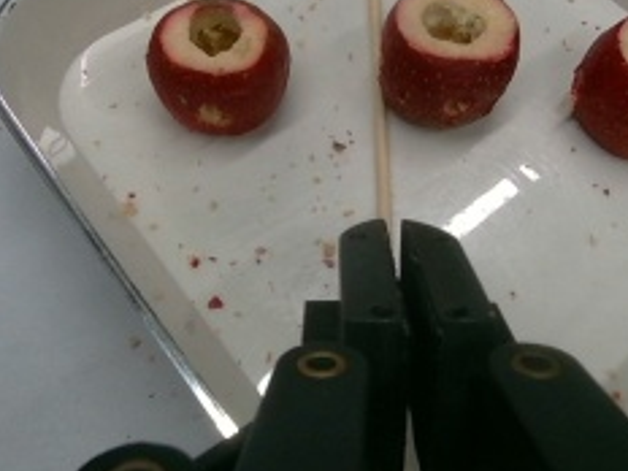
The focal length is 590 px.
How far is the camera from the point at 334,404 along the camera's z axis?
0.062 m

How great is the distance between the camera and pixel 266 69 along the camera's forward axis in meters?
0.118

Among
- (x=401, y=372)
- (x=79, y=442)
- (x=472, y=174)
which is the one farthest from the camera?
(x=472, y=174)

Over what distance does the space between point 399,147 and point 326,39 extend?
0.035 m

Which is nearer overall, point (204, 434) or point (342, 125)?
point (204, 434)

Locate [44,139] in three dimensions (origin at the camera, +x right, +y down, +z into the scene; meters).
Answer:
(-0.055, -0.020, 0.122)

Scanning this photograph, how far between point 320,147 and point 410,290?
5.3 centimetres

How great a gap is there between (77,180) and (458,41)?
0.085 metres

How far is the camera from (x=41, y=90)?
0.129 metres

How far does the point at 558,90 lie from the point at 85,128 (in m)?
0.110

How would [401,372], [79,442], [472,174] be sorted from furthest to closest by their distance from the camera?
[472,174]
[79,442]
[401,372]

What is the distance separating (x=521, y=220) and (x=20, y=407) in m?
0.103

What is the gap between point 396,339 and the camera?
7.6 centimetres

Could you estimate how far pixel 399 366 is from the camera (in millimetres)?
76

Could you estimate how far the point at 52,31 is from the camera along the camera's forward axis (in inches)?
5.19

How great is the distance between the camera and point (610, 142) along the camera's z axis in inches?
4.95

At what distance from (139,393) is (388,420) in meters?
0.052

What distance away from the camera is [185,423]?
0.105 metres

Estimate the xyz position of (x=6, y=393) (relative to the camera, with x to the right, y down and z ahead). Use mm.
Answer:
(-55, 29, 107)

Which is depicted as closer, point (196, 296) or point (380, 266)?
point (380, 266)

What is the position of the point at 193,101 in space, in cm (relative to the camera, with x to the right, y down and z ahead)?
(-2.4, -2.7, 11.9)

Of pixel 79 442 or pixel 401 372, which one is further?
pixel 79 442

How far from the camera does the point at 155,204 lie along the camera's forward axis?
0.122m
